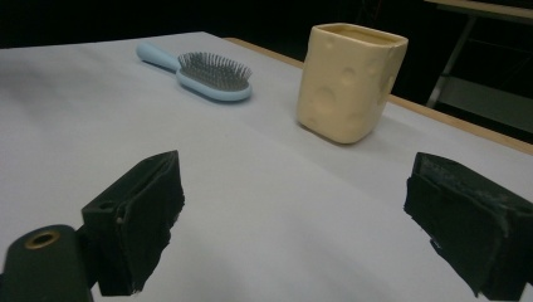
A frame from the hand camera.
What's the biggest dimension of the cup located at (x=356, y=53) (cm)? 13.2 cm.
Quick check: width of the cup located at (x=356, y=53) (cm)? 9.3 cm.
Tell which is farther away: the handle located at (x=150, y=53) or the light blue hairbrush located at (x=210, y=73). The handle.
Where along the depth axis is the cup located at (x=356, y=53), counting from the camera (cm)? 24.8 cm.
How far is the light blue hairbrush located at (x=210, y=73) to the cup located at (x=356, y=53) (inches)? 7.8 in.
